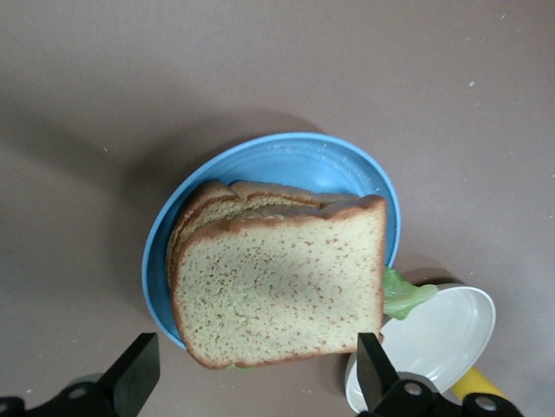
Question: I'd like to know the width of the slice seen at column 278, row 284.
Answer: Just about 12.3 centimetres.

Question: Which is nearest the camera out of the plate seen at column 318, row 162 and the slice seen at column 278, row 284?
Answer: Should be the slice.

